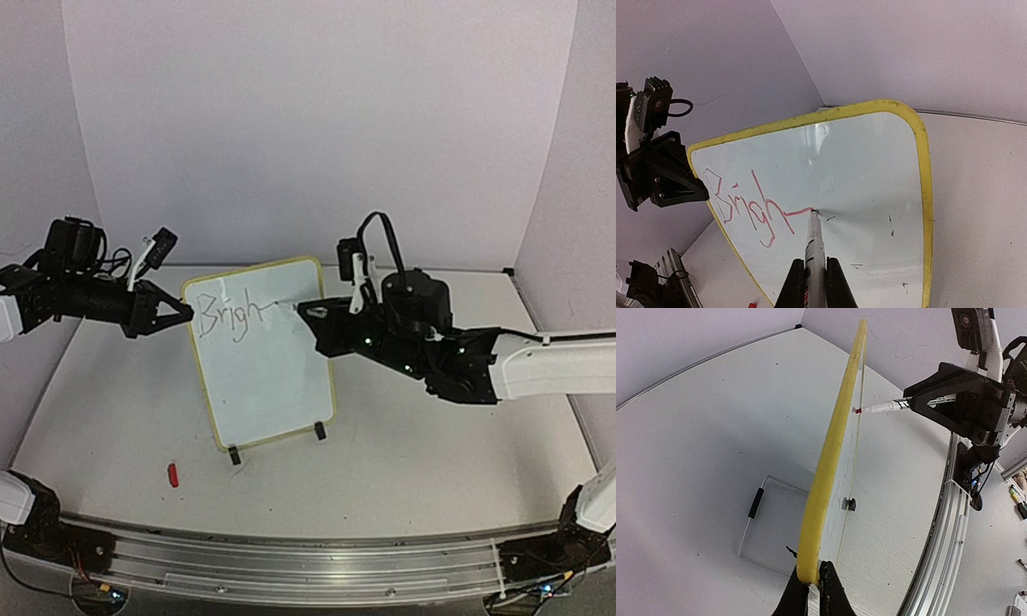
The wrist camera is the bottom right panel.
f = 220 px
Question: What is the depth gap between the gripper fingertips and the black grip @ (x=756, y=503), along the approach direction only? I need it in metres.
Answer: about 0.220 m

Question: Test item: indicate whether the black grip @ (x=756, y=503) is located left or right of the gripper.
Answer: left

